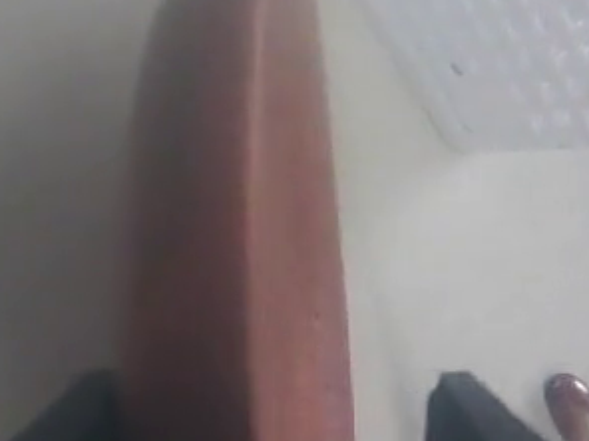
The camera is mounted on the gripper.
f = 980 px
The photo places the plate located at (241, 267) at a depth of 9.1 centimeters.
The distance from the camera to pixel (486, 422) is 10.3 centimeters.
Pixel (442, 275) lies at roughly 27.6 centimeters from the camera.
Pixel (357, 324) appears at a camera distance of 24.9 centimeters.
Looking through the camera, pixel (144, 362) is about 9.5 centimeters away.
